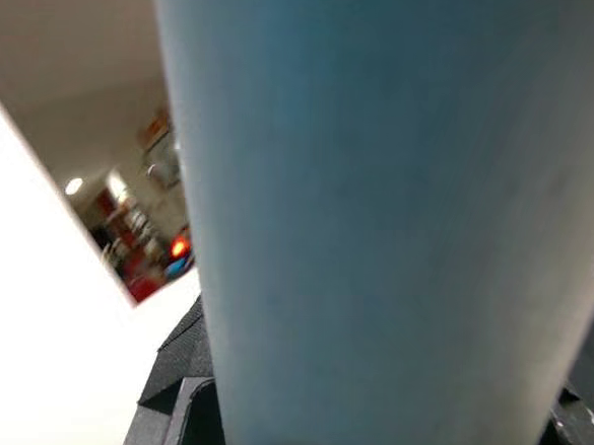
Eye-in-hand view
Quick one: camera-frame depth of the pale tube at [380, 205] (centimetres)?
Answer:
Around 4.5 cm.
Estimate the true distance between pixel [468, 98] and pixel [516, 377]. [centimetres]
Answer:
Best guess: 3.9 cm.
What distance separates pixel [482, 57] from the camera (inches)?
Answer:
I'd say 1.6 in.
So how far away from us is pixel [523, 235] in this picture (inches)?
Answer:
Somewhere near 1.8 in.
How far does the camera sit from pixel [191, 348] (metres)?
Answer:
0.079 m from the camera.
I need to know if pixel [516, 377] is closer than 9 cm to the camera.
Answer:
yep
